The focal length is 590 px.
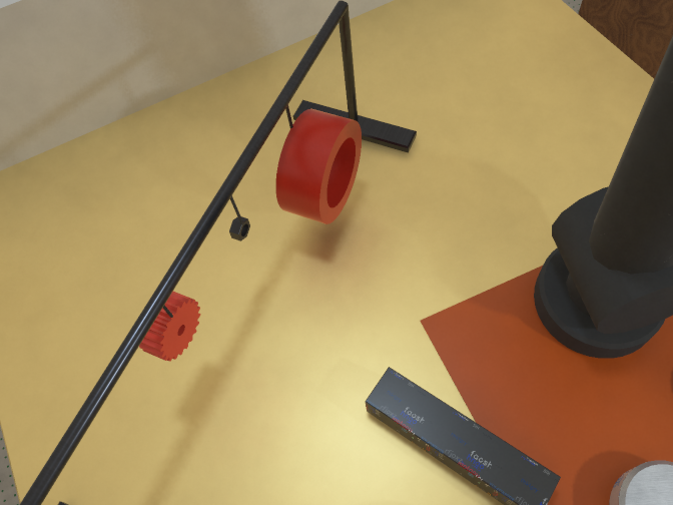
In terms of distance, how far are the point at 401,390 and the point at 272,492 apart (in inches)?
6.06

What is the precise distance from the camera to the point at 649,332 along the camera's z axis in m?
0.562

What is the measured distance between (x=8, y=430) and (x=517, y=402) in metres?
0.512

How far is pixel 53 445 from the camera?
60.0 centimetres

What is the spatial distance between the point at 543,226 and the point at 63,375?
55.0 centimetres

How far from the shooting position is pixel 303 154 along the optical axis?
572 millimetres

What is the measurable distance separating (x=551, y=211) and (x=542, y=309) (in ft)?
0.456

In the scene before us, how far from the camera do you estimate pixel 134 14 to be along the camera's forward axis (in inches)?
27.85

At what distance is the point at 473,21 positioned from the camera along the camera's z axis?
2.776ft

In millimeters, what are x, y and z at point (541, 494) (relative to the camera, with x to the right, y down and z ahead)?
(175, 206, 499)

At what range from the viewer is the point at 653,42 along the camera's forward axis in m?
1.033

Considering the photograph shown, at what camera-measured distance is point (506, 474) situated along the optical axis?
1.672 feet

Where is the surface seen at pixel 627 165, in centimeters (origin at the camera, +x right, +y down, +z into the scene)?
(20.5, -6.1, 41.0)

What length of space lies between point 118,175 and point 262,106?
0.207m

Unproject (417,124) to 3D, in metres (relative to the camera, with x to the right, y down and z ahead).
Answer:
(0.104, -0.165, 0.761)

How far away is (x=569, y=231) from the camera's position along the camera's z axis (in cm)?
53.5

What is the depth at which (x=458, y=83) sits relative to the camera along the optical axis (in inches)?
31.09

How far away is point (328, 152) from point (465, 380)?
0.263m
